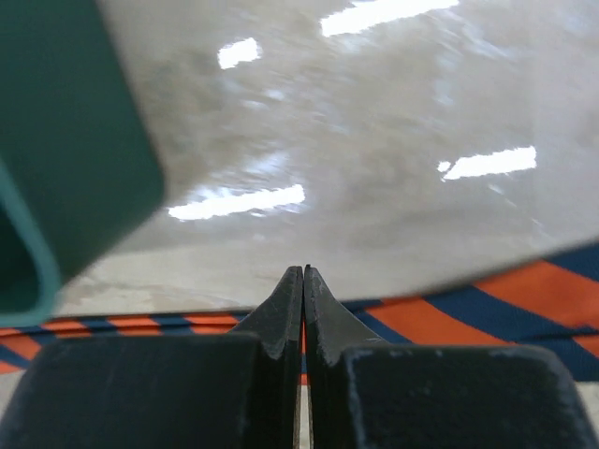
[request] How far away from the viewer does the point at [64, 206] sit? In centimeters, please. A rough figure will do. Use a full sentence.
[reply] The distance from the camera to the point at [64, 206] is 13 cm.
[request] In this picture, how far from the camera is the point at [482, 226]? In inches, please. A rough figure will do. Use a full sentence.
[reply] Along the camera's viewing axis, the point at [482, 226] is 6 in out.
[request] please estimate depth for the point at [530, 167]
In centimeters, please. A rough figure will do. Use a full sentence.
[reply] From the lens, the point at [530, 167] is about 15 cm away.
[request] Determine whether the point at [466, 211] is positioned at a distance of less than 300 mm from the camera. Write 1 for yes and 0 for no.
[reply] 1
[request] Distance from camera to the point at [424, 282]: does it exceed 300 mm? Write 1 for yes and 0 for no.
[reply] 0
